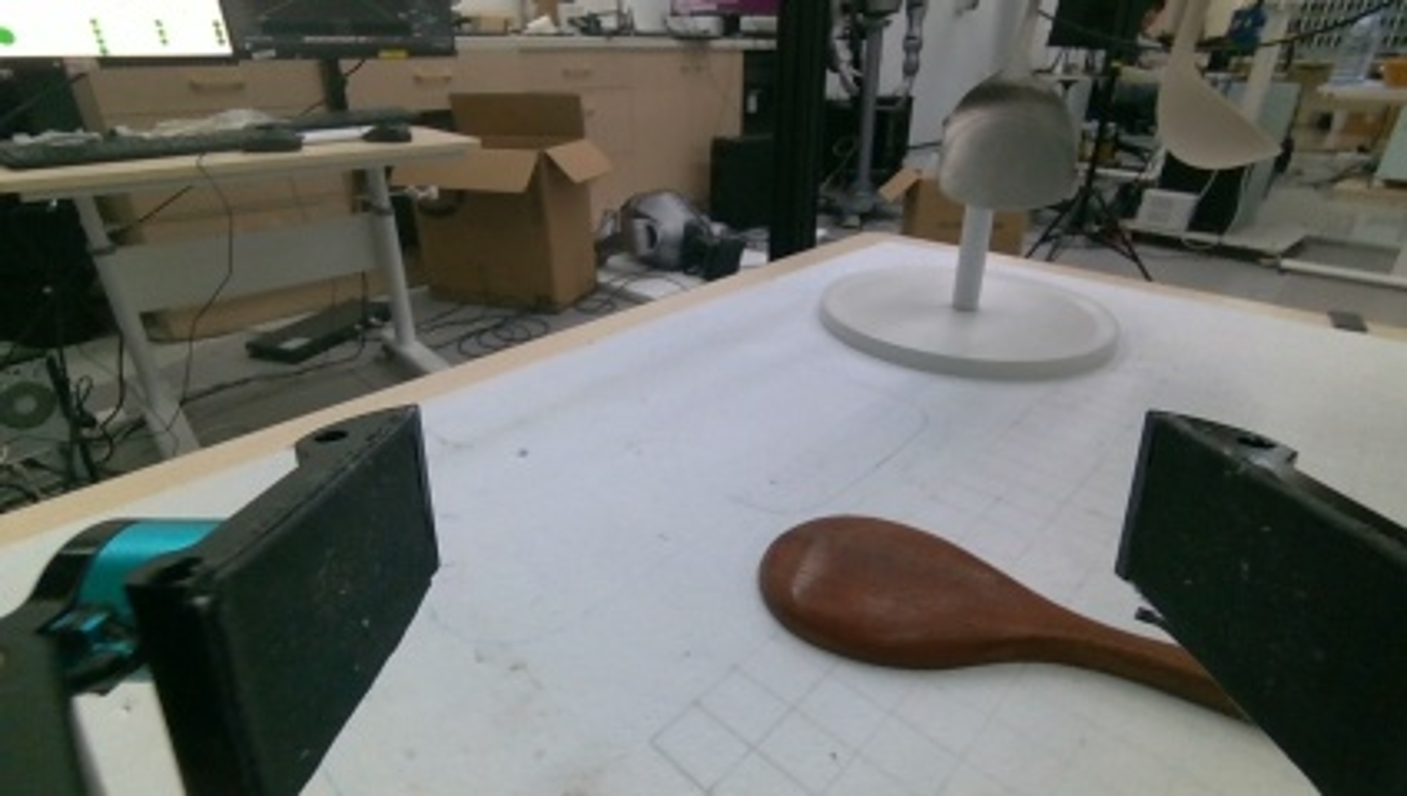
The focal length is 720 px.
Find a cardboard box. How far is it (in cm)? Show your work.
Position in the image: (506, 230)
Opposite edges: (501, 94), (501, 303)
Span in pixels = 303 - 94 = 209 px
True span ≈ 68.6 cm
Depth = focal length · true span / span in pixels = 720 · 68.6 / 209 = 236.3 cm
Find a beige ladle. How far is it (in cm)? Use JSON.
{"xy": [1209, 134], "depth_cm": 38.6}
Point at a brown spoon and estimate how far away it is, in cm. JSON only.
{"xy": [887, 595], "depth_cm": 25.2}
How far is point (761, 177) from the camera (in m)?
3.304
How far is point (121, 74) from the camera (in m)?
1.782
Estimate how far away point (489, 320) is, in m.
2.320
